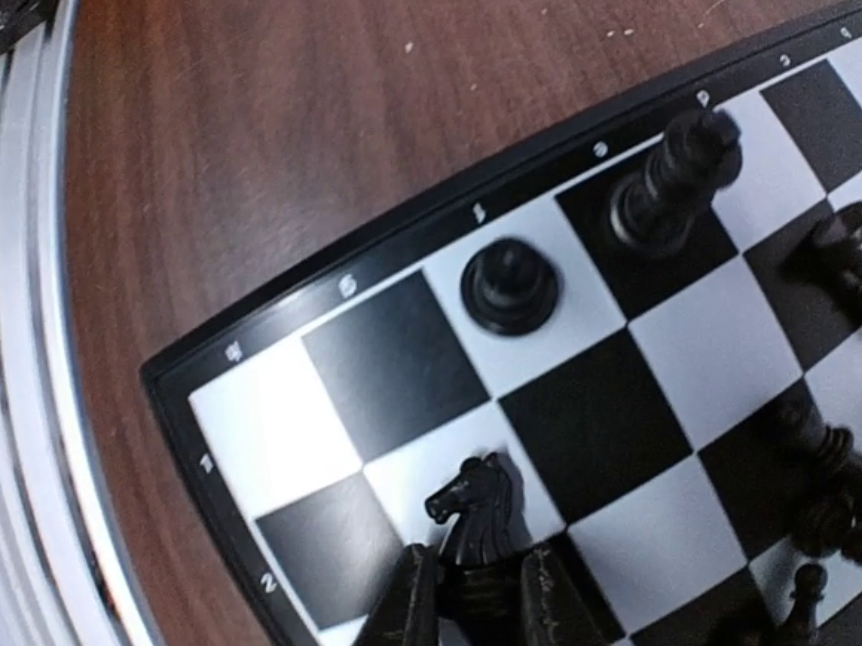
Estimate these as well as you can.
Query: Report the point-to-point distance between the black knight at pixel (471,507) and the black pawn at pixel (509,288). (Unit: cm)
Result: 4.4 centimetres
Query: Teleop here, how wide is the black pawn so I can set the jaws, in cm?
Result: 1.9 centimetres
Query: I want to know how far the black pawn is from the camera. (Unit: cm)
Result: 9.8 centimetres
